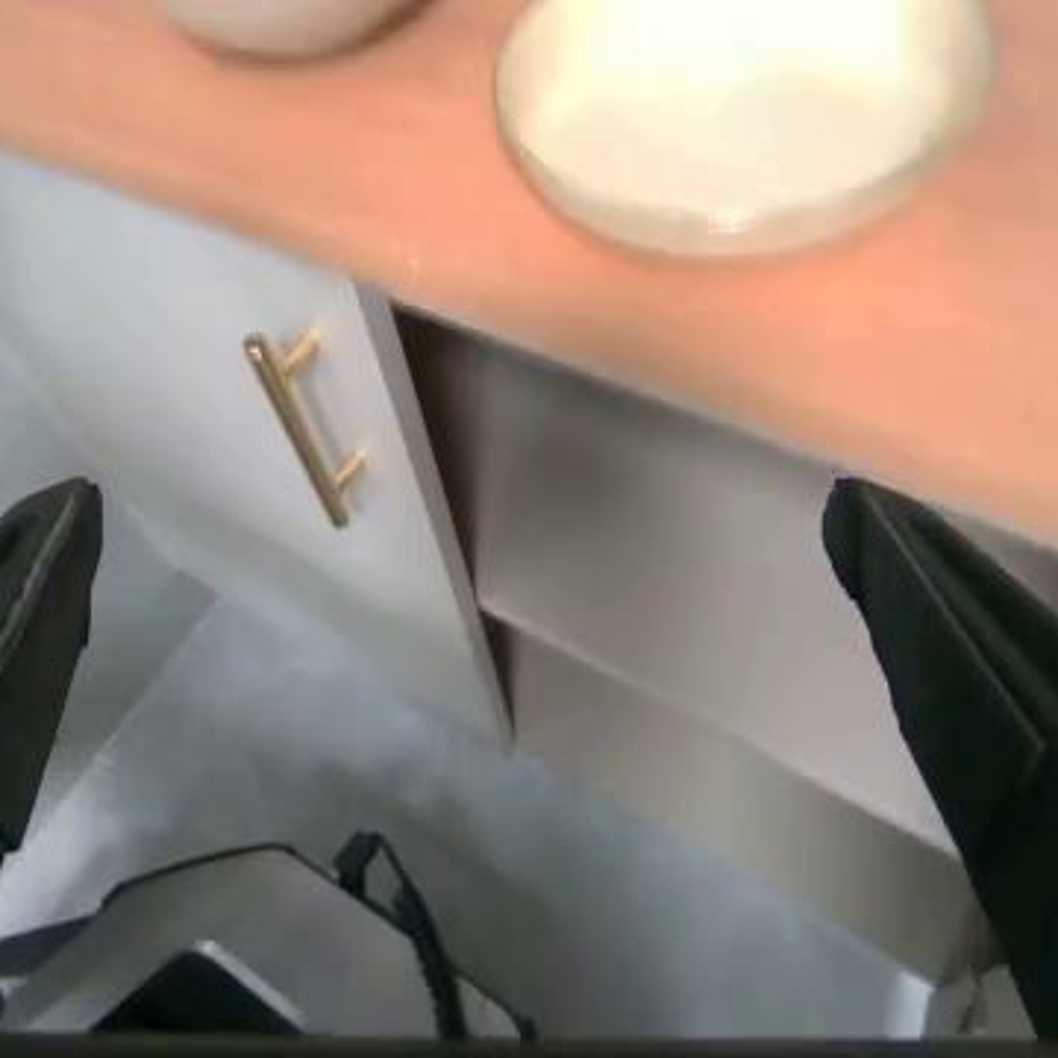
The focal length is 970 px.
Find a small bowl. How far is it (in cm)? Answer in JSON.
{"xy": [727, 127], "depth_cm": 32.6}
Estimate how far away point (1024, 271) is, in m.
0.286
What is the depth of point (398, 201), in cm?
35.0
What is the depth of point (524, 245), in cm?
32.7
